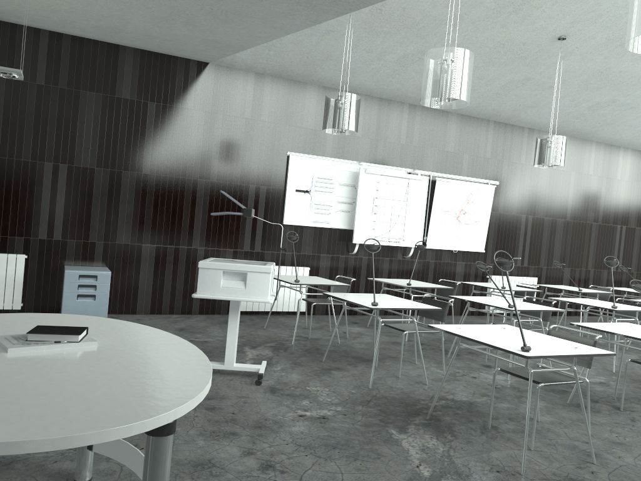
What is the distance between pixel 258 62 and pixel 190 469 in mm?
5612

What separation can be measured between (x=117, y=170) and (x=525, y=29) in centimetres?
526

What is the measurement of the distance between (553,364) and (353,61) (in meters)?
4.42

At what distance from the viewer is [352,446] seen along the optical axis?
3.23 meters

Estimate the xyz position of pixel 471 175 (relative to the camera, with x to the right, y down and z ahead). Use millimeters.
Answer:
(2460, -1054, 9034)

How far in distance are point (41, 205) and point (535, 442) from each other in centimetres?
564

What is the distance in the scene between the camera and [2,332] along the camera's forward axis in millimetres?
2147

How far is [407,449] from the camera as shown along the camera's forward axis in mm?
3260

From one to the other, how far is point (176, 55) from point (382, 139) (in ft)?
10.3

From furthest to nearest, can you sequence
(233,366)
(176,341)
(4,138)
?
(4,138), (233,366), (176,341)

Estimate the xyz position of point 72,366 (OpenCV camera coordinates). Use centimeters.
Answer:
(-79, 40, 176)

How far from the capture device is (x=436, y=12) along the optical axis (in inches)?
252

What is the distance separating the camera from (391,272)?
27.8 feet

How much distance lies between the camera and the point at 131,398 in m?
1.51

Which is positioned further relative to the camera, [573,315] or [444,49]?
[573,315]

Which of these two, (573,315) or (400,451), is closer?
(400,451)

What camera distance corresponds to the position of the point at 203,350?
17.4 feet

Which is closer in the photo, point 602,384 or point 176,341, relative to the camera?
point 176,341

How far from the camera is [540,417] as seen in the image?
405 cm

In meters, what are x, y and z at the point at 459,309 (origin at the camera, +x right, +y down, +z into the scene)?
(2.27, 1.12, 9.09)

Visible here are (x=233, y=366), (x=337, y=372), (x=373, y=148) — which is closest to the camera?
(x=233, y=366)

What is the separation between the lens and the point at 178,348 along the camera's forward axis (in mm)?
2118

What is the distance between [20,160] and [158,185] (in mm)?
1521
